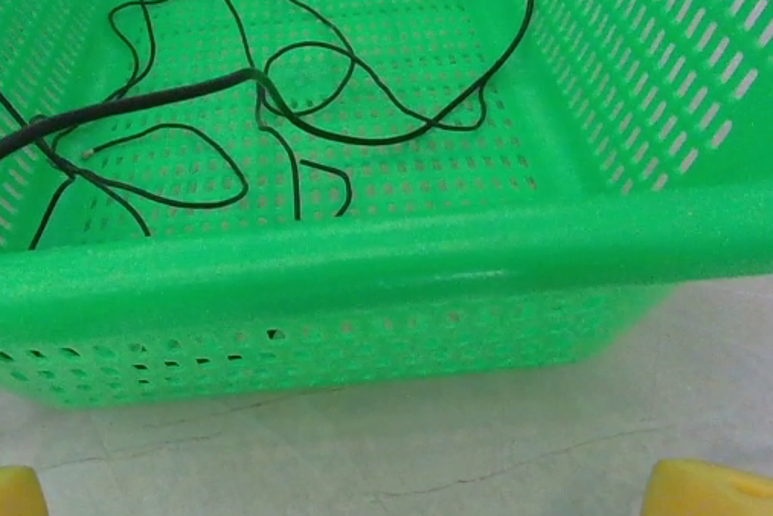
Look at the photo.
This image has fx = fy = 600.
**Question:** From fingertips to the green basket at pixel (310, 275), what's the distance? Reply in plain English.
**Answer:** The straight-line distance between the gripper tips and the green basket at pixel (310, 275) is 3.6 cm.

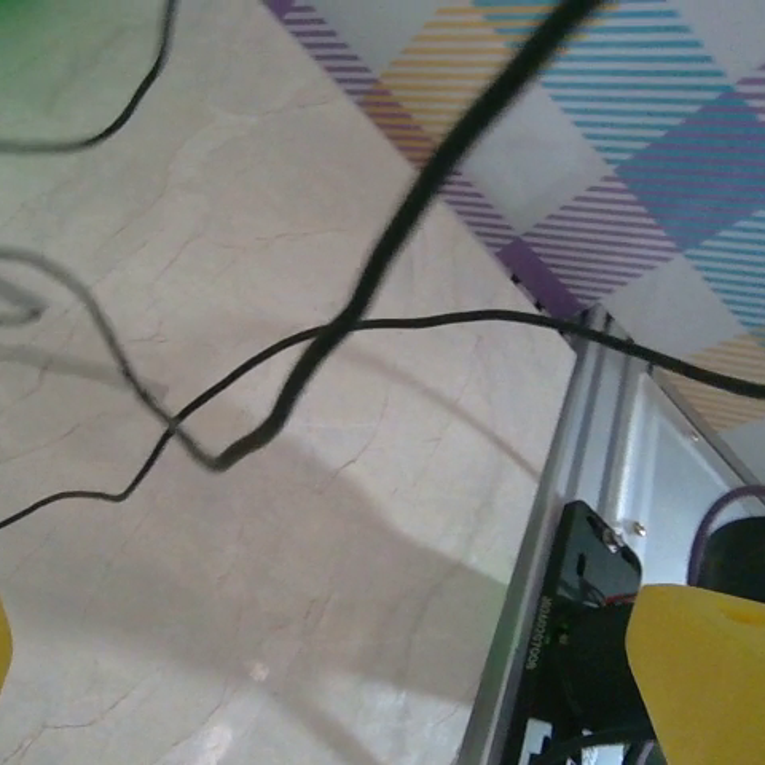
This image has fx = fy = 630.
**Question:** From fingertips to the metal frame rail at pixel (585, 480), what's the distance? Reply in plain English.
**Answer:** The straight-line distance between the gripper tips and the metal frame rail at pixel (585, 480) is 37.6 cm.

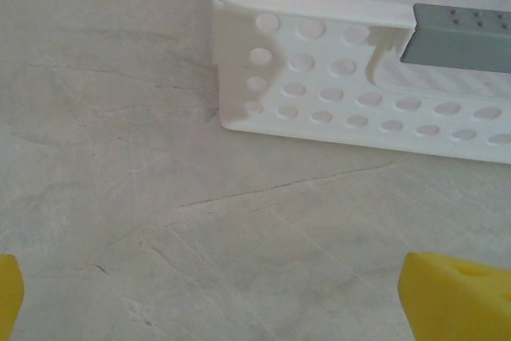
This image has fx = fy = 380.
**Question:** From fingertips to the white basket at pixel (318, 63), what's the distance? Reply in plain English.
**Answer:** The straight-line distance between the gripper tips and the white basket at pixel (318, 63) is 7.9 cm.

